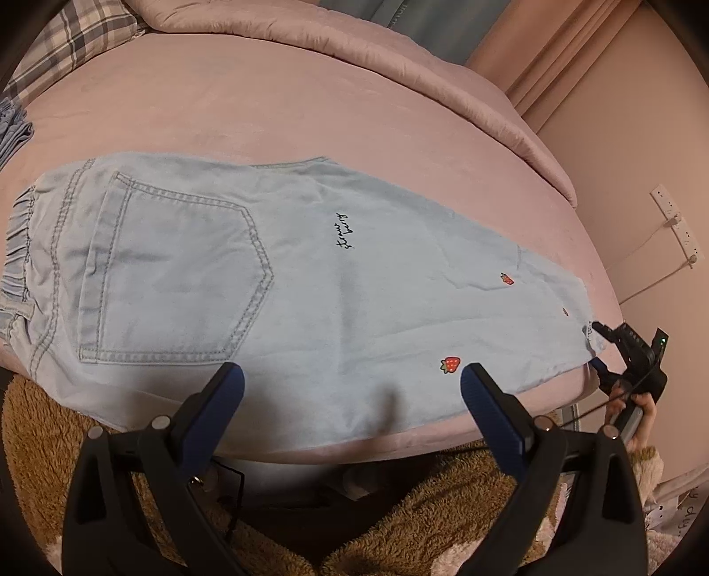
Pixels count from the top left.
Tell me how much more distant the pink duvet located at [398, 58] is than the pink bed located at [266, 114].

by 0.238 m

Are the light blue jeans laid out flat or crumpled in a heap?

Laid out flat

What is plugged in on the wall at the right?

Cables are plugged into the white socket strip on the wall.

depth from camera for the spot at [351, 117]

Somewhere near 0.312 m.

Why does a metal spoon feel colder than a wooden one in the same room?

Metal conducts heat away from your hand faster than wood does.

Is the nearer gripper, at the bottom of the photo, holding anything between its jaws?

No, its jaws are apart and nothing is gripped between them.

